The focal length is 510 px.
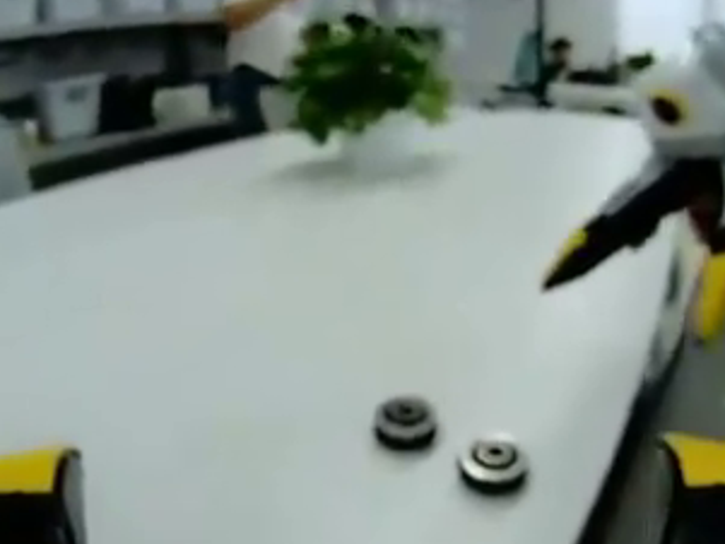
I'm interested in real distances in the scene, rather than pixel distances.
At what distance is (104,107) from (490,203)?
2165 mm

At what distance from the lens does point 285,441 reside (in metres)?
0.34

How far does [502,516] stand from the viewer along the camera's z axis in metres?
0.27

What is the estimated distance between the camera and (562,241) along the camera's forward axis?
64.3 centimetres

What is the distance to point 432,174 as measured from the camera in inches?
38.92

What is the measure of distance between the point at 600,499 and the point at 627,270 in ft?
1.10

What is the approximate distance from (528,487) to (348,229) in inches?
19.12

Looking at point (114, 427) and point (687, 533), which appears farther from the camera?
point (114, 427)

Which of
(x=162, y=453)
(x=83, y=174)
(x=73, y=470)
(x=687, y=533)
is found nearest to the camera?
(x=687, y=533)

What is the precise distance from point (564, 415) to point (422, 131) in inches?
47.79

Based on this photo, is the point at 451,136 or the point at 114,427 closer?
the point at 114,427

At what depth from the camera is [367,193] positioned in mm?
880

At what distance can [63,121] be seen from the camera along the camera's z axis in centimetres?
206.4

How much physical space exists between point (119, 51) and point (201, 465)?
287.2 cm

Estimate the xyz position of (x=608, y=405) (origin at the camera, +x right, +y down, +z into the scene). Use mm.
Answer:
(183, 105, 346)

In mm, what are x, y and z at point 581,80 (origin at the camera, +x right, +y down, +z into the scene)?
(1649, -1389, 3379)

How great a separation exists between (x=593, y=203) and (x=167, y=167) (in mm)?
940

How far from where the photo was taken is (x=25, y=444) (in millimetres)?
311

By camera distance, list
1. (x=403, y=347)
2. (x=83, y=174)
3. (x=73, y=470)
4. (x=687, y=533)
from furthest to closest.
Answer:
(x=83, y=174), (x=403, y=347), (x=73, y=470), (x=687, y=533)

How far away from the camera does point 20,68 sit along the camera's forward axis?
6.784 ft

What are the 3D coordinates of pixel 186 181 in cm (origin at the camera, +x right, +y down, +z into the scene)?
(-36.7, -18.3, 101.2)

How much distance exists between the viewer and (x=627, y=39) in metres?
4.30

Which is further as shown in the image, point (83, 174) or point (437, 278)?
point (83, 174)
